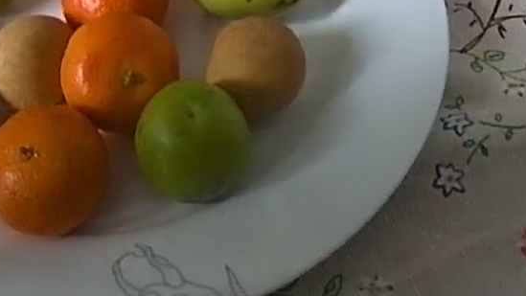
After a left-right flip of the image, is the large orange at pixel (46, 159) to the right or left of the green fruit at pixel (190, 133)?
right

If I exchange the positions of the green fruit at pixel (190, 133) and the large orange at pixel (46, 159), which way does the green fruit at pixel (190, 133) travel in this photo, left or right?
left

